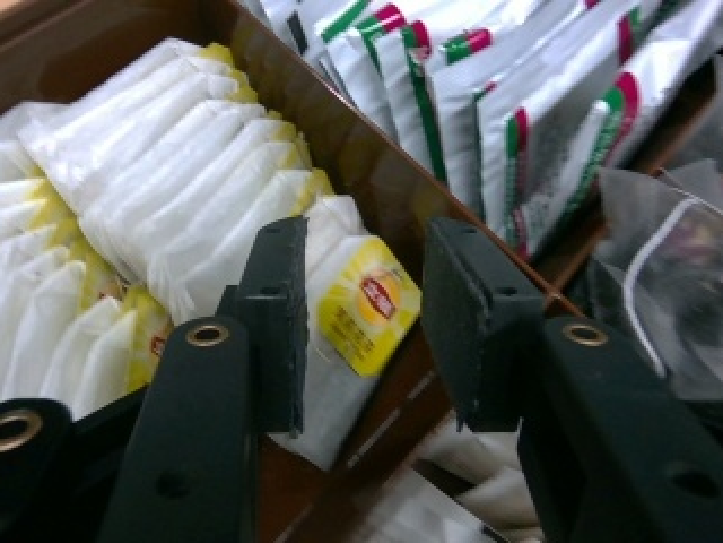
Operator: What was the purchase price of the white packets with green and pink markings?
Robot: The price of those packets cannot be determined from the photo.
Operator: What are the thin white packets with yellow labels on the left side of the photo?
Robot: Tea bags
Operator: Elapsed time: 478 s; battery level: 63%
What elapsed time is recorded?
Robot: The recorded elapsed time is 478 s.
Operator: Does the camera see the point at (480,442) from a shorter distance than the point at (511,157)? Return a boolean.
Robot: true
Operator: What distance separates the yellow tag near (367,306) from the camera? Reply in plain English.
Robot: It's 13.3 cm away.
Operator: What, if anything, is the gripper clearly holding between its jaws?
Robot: Nothing clearly held
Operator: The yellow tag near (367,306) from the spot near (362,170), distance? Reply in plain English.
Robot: Looks like 3.7 cm.
